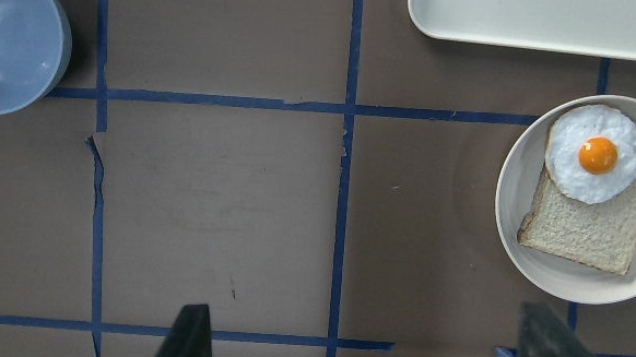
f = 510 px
(1) Please find the distance between the bread at (596, 236) and the gripper's fingertips. Measure in centimeters.
Solution: 41 cm.
(2) left or right to line up w/ the plate at (572, 281)?
Solution: Right.
(3) Project the fingertip-to-plate at (572, 281) vector onto the approach axis: how long is it? Measure in centimeters.
Solution: 32 cm.
